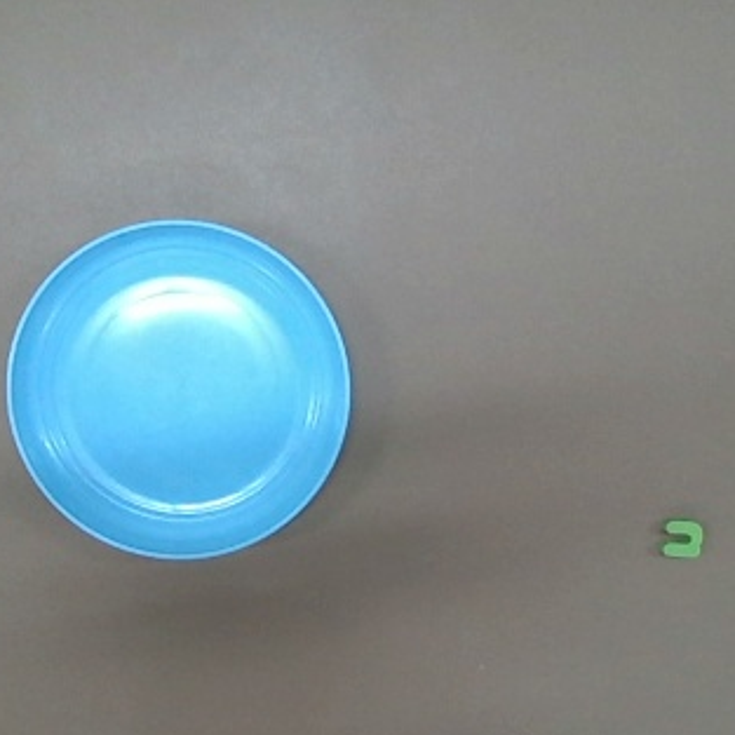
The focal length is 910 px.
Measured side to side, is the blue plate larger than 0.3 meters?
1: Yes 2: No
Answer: 2
